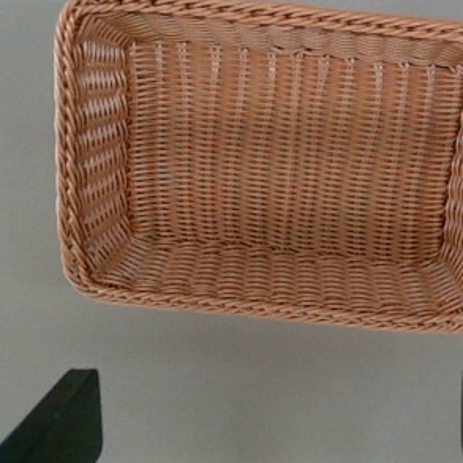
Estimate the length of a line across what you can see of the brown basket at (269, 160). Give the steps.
Physical size ≈ 24.2 cm
Edges: (266, 315), (297, 6)
Size in pixels = √((297 - 266)² + (315 - 6)²) = 311 px
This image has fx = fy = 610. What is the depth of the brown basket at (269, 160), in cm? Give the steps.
Depth = focal length × physical size / size in pixels = 610 × 24.2 / 311 = 47.5 cm
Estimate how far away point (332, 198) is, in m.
0.526
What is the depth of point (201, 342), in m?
0.565
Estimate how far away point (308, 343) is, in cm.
56.4
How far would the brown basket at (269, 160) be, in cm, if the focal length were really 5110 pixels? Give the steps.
Depth = focal length × physical size / size in pixels = 5110 × 24.2 / 311 = 397.6 cm
